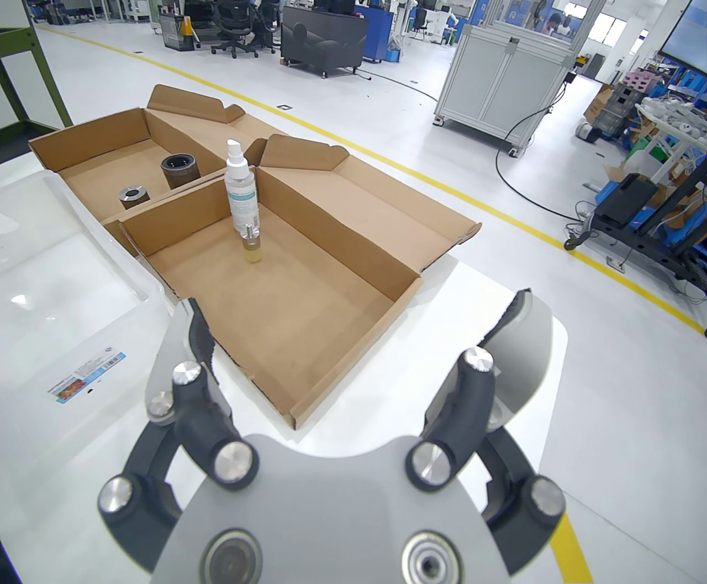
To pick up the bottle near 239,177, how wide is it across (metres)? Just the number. 0.04
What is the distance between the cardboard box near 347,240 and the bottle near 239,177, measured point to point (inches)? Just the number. 7
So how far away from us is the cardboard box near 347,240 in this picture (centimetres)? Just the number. 38
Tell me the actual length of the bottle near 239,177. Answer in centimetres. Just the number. 16
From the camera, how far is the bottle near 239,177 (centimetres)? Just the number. 35
